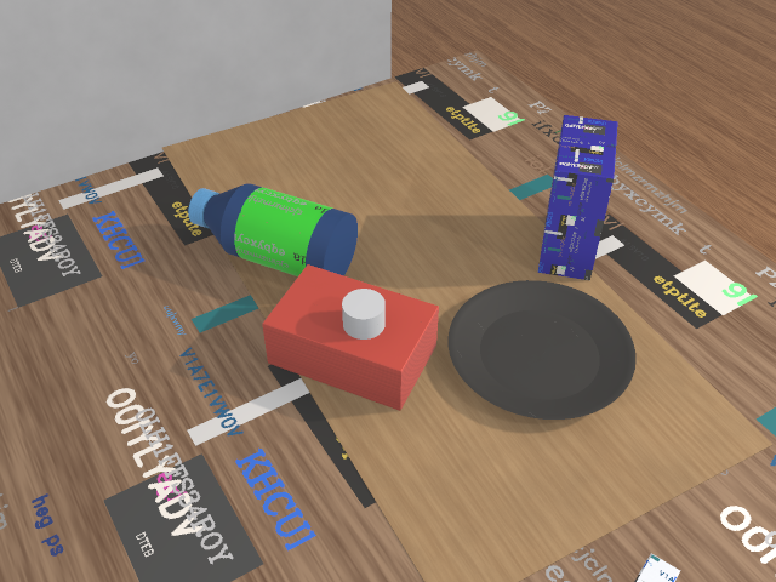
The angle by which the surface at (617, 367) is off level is 22 degrees.
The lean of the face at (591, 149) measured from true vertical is 90 degrees.
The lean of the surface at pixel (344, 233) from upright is 0 degrees.
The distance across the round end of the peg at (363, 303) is 29 millimeters.
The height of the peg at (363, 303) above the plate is 20 millimeters.
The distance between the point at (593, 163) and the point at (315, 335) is 236 millimeters.
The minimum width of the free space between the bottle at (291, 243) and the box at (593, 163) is 145 millimeters.
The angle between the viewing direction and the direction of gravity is 46 degrees.
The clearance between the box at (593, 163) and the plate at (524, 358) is 20 millimeters.
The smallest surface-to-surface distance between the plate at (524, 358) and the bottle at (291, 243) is 99 millimeters.
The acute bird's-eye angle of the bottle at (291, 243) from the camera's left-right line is 25 degrees.
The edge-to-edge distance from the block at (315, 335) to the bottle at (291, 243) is 6 millimeters.
